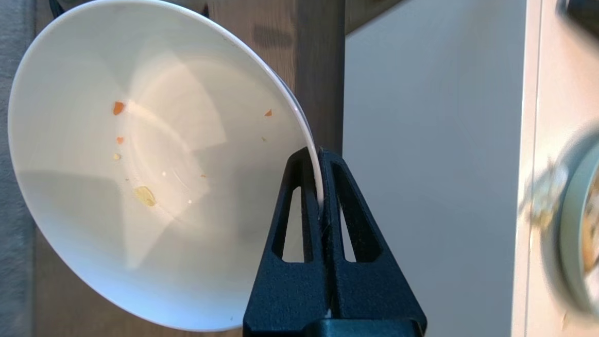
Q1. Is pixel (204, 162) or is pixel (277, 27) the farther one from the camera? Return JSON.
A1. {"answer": "pixel (277, 27)"}

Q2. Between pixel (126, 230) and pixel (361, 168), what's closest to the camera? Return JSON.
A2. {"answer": "pixel (126, 230)"}

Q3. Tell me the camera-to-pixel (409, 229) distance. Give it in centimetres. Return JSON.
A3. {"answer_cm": 42.2}

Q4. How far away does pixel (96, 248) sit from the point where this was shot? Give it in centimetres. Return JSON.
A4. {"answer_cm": 15.3}

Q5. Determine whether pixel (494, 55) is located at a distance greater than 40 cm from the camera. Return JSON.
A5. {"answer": false}

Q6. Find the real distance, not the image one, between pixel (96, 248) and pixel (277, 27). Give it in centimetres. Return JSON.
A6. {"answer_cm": 58.5}

